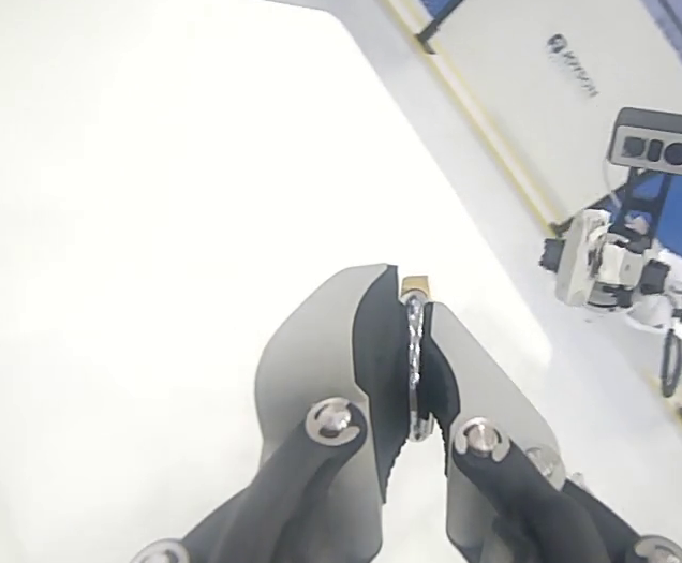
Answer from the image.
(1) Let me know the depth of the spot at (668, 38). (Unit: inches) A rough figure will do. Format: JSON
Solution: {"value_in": 97}
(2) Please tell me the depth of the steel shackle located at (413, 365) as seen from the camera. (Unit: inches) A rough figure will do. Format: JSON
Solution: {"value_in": 5}
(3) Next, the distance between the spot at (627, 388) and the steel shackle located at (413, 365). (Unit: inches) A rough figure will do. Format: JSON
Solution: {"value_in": 126}
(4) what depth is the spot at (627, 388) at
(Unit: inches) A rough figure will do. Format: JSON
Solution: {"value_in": 109}
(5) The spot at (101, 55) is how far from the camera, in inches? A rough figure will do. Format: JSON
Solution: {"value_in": 17}
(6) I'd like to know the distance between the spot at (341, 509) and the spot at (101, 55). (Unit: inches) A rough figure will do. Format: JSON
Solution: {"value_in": 17}
